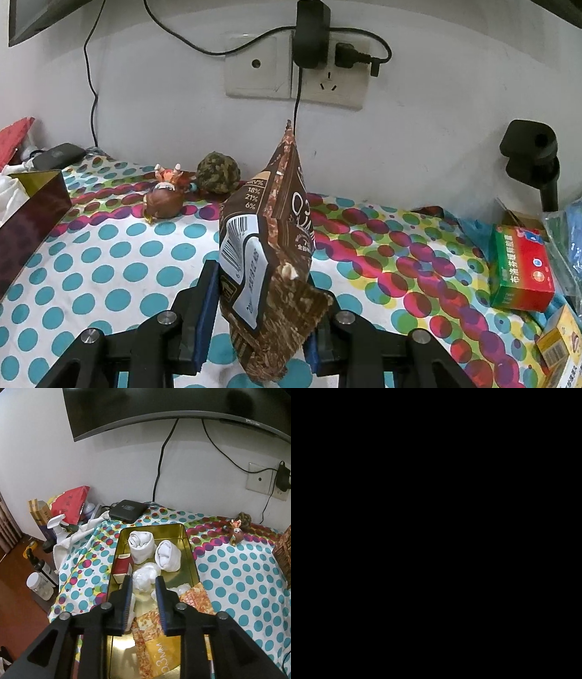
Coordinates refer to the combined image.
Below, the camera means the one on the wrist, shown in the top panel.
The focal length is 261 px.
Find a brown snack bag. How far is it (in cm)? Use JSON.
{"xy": [277, 235], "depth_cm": 9.1}
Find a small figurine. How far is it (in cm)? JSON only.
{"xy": [167, 198], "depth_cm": 27.0}
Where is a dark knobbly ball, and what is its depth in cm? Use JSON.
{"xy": [219, 172], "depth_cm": 30.3}
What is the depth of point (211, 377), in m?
0.136
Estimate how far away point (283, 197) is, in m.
0.107
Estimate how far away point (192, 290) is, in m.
0.094
